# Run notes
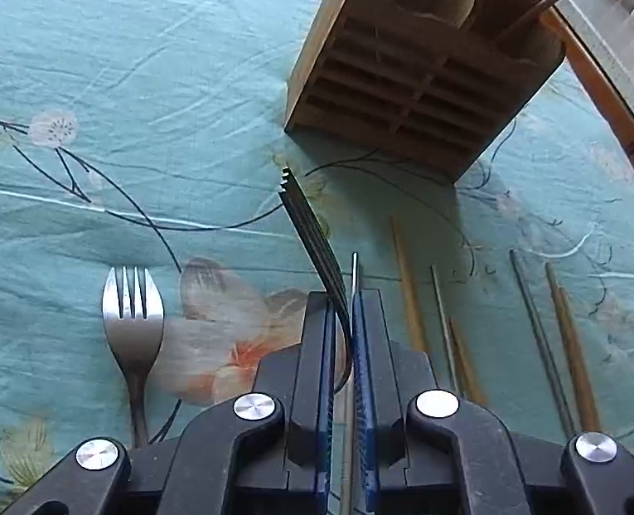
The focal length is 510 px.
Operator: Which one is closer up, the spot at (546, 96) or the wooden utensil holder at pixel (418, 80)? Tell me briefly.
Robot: The wooden utensil holder at pixel (418, 80), by the look of it.
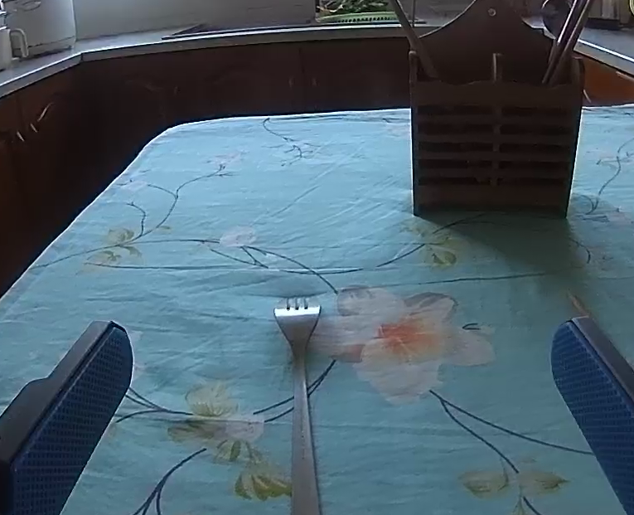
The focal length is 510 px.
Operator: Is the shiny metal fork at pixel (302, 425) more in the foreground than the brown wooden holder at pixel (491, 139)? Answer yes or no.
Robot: Yes
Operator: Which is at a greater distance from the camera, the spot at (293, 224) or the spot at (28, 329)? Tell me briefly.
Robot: The spot at (293, 224), by depth.
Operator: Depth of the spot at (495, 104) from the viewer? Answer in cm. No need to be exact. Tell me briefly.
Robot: The spot at (495, 104) sits about 37 cm away.
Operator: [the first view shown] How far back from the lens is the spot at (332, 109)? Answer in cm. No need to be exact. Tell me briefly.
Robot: It's about 36 cm away.
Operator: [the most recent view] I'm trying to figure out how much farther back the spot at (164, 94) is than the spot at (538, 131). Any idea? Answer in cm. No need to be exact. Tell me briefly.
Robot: The spot at (164, 94) sits 106 cm further back.
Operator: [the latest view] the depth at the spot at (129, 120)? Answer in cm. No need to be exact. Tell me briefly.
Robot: 148 cm or so.
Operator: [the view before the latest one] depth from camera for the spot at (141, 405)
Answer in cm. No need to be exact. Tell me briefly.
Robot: 23 cm from the camera.
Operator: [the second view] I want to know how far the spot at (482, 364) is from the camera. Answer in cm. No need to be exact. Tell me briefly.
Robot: Around 27 cm.
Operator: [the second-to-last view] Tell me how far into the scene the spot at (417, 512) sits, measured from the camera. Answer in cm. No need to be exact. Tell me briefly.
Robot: Depth: 7 cm.
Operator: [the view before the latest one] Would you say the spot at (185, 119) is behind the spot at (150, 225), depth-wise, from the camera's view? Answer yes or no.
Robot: Yes
